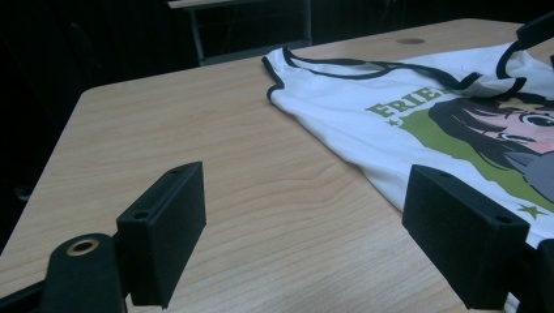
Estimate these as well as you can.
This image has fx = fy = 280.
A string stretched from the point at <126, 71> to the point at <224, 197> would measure 195.5 cm.
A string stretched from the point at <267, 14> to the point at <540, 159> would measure 198.3 cm.
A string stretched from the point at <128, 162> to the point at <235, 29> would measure 188.0 cm.
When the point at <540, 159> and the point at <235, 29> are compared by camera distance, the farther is the point at <235, 29>.
